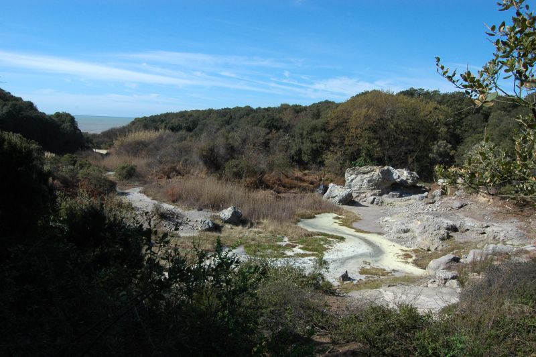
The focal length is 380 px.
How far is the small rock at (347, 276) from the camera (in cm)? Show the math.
Opposite edges: (345, 271), (353, 280)
Actual size ≈ 25.8 cm
Size in pixels = √((353 - 345)² + (280 - 271)²) = 12 px
Depth = focal length × actual size / size in pixels = 380 × 25.8 / 12 = 817.0 cm
